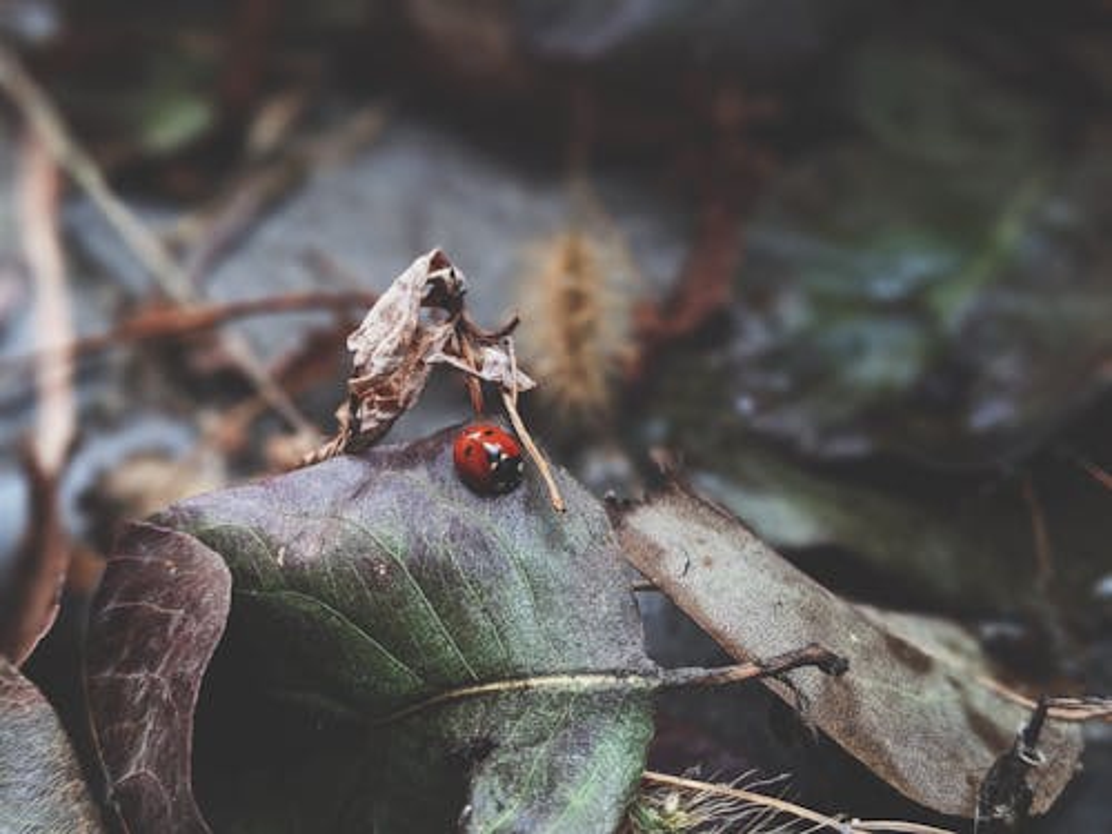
the broken leaf fragment seen at (884, 677) major axis length:
4.4 centimetres.
the ladybug red shell depth estimate:
16.0 centimetres.
straight-line distance the ladybug red shell seen at (488, 459) to the broken leaf fragment seen at (884, 677):
3.9 centimetres.
